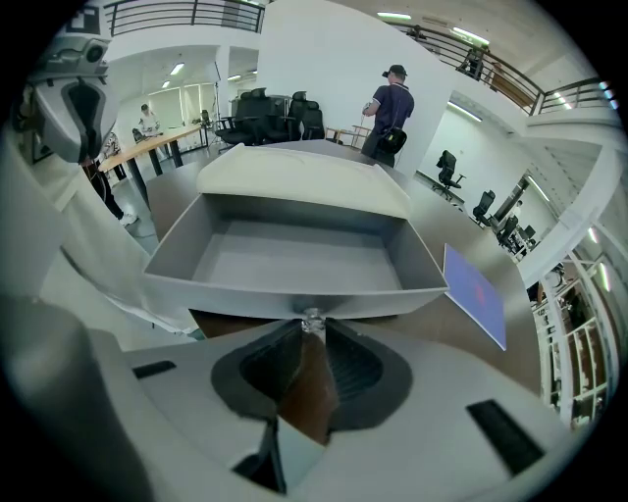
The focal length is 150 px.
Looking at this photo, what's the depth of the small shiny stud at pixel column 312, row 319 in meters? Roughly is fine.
0.11 m.
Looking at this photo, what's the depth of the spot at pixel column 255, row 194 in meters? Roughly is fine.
0.14 m.
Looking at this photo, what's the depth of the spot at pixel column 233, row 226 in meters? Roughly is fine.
0.19 m.
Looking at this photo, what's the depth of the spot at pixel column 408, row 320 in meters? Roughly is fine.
0.16 m.
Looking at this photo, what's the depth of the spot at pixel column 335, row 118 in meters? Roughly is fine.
2.02 m.
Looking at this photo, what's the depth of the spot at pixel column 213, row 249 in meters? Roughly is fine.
0.16 m.
